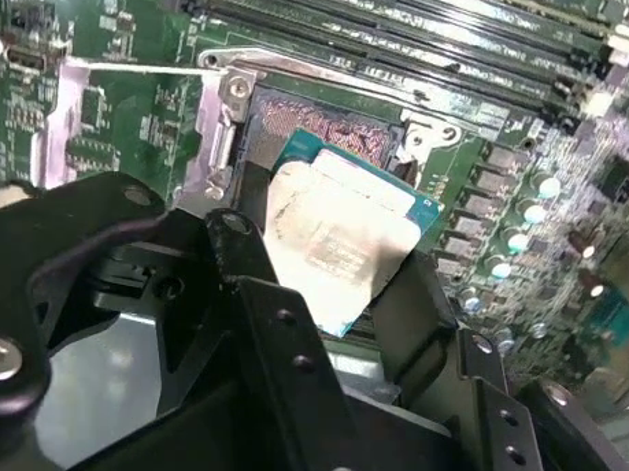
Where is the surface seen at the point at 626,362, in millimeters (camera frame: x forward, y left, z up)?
(247, -142, -58)

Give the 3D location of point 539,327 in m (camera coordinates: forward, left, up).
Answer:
(0.262, -0.108, -0.045)

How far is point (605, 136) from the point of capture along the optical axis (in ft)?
0.71

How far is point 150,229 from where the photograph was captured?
107mm

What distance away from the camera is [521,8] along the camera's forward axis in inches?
7.60

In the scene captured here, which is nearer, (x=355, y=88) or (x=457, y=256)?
(x=355, y=88)

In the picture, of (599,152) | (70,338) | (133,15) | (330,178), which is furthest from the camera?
(599,152)

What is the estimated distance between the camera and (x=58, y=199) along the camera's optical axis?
3.68 inches

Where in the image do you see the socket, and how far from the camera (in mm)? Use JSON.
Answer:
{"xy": [356, 138], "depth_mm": 213}

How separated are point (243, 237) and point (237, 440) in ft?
0.17

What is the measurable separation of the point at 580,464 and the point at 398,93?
5.66 inches

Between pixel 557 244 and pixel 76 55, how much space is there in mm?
211

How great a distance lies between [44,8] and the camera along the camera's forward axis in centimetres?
19.1

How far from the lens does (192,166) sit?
0.681ft

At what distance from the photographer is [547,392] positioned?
115mm

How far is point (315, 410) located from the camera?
0.07 m

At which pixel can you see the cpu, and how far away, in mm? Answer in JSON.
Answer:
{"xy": [337, 244], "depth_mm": 153}

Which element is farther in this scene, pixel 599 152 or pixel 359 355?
pixel 359 355
